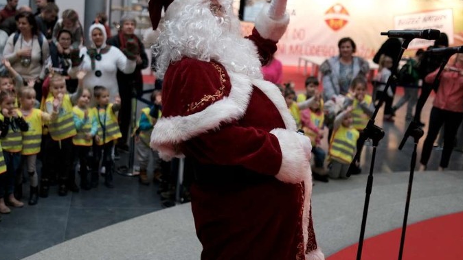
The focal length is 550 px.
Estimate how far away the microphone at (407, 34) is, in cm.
253.5
